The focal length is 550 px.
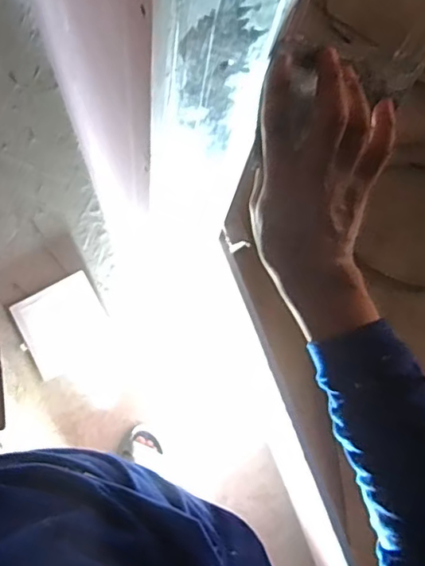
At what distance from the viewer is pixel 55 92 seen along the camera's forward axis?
5.308ft

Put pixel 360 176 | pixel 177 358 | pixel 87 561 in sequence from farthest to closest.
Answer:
pixel 177 358 → pixel 360 176 → pixel 87 561

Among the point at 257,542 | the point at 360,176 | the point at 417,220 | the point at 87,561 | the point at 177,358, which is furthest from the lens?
the point at 417,220

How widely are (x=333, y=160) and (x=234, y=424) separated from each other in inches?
44.19

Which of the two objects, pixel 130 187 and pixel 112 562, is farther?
pixel 130 187

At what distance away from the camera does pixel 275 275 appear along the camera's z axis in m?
0.431

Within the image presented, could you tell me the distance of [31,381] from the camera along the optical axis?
1398 millimetres

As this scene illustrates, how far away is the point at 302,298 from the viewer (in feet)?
1.395

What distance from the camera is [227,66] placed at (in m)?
0.363

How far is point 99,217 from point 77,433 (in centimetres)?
59.9

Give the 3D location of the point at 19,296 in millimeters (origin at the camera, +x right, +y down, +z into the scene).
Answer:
(-527, 35, 1432)

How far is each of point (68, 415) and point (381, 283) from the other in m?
0.920

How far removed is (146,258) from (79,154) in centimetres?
37.9

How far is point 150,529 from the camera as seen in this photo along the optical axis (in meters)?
0.380

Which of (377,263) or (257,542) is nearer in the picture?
(257,542)

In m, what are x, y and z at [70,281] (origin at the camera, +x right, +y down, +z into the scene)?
(-0.390, -0.004, 1.454)

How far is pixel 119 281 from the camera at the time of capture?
1.518 m

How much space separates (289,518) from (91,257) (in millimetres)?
845

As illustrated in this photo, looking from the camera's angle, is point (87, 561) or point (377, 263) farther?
point (377, 263)

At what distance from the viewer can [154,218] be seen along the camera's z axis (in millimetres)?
1575

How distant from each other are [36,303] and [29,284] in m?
0.058

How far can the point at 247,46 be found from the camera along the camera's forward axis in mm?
350

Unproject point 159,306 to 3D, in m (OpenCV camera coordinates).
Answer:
(-0.151, 0.063, 1.503)
